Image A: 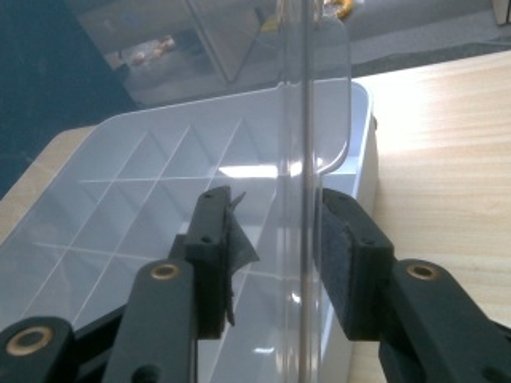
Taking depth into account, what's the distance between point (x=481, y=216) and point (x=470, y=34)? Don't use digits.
one hundred fifty-four centimetres
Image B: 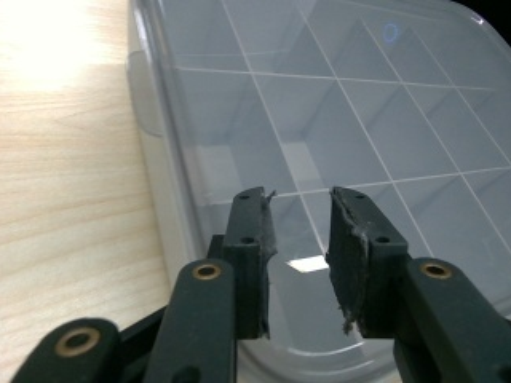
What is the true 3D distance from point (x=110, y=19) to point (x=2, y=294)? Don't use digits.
twenty-one centimetres
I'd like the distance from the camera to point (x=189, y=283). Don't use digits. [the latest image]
seven centimetres
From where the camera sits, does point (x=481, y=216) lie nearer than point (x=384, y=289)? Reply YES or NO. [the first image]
NO
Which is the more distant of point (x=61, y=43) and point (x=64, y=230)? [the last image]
point (x=61, y=43)
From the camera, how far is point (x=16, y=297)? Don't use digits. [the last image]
sixteen centimetres
